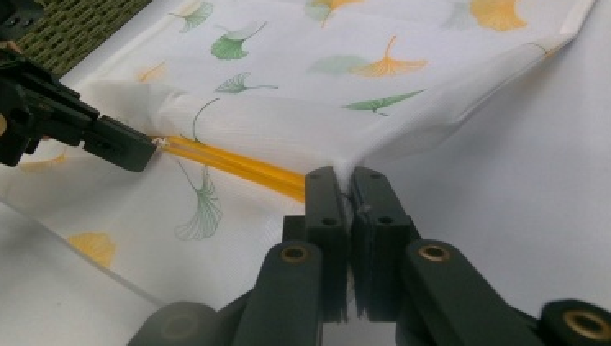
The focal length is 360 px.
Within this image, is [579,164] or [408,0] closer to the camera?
[579,164]

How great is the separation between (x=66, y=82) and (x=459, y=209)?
0.436 metres

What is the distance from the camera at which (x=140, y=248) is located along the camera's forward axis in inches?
9.02

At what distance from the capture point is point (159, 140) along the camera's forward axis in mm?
250

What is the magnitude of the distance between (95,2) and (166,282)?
389 millimetres

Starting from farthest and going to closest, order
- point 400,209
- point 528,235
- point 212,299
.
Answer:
point 212,299 > point 528,235 > point 400,209

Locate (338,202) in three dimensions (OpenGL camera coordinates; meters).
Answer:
(0.008, -0.007, -0.089)

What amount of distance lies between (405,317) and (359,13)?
0.302 m

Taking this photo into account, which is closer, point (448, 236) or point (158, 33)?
point (448, 236)

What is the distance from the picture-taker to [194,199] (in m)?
0.233

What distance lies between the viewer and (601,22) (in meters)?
0.230

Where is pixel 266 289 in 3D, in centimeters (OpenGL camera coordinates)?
(-0.7, -2.0, -6.2)

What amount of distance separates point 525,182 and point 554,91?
0.070 metres

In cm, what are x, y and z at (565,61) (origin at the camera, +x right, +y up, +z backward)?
(16.4, 7.0, -22.0)

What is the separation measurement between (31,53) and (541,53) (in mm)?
483

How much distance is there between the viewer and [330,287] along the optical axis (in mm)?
80

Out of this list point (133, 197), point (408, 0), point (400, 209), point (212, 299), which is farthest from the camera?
point (408, 0)

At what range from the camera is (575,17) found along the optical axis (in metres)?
0.239

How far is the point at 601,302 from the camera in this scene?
143 millimetres

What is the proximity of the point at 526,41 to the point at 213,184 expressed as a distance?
0.761ft

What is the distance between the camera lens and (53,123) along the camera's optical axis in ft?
0.693

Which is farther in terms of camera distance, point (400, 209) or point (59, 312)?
point (59, 312)

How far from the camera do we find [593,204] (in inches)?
6.56
